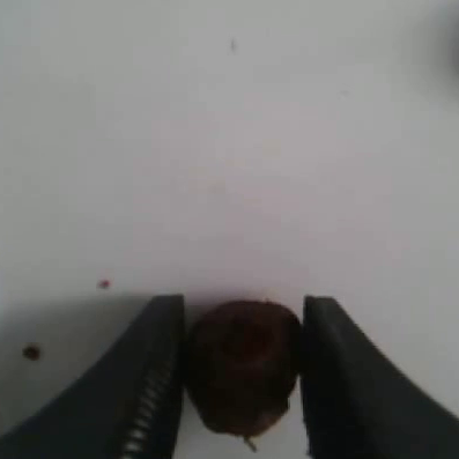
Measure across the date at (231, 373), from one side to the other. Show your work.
True span ≈ 2.2 cm
Opposite edges: (183, 370), (297, 377)
Apparent span = √((297 - 183)² + (377 - 370)²) = 114 px
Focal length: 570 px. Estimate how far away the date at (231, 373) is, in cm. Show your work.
Depth = focal length × true span / apparent span = 570 × 2.2 / 114 = 11.0 cm
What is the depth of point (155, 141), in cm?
11.8
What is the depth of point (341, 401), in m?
0.085
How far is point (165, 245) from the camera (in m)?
0.121
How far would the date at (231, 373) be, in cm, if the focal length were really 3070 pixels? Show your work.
Depth = focal length × true span / apparent span = 3070 × 2.2 / 114 = 59.2 cm
